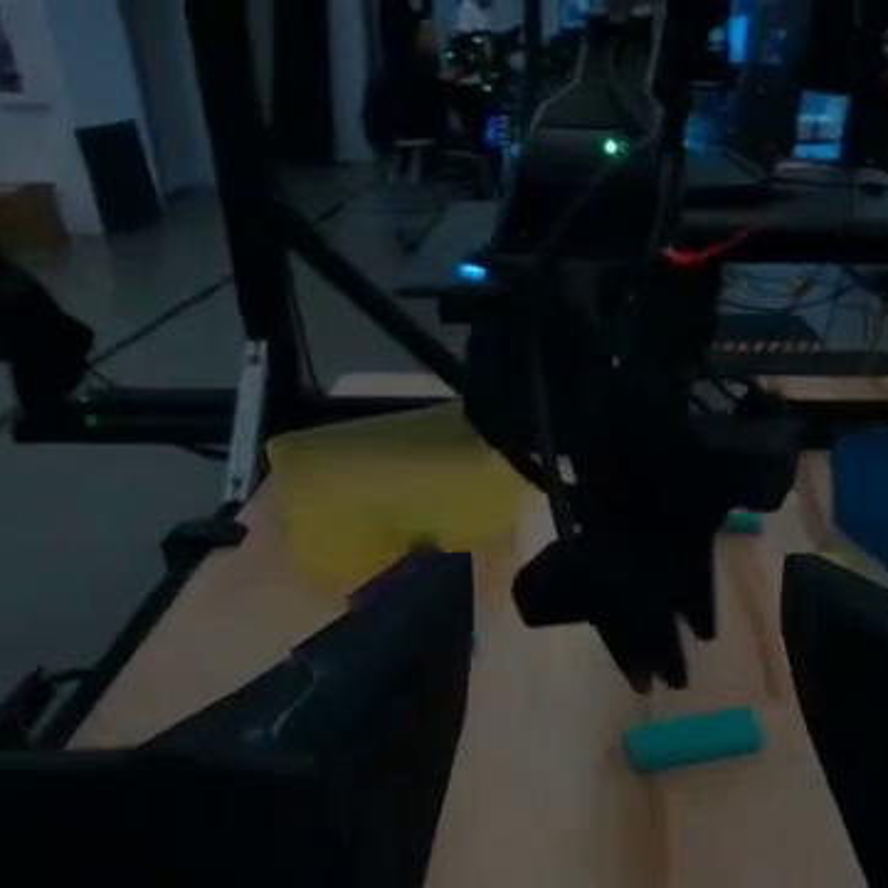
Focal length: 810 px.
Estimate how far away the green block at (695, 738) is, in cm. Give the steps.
True size ≈ 7.8 cm
Edge pixels: (628, 752), (761, 726)
Size in the image = √((761 - 628)² + (752 - 726)²) = 136 px
Distance = focal length · true size / size in the image = 810 · 7.8 / 136 = 46.5 cm
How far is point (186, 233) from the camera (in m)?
5.053
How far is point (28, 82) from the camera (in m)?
4.605
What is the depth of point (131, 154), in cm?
503.3
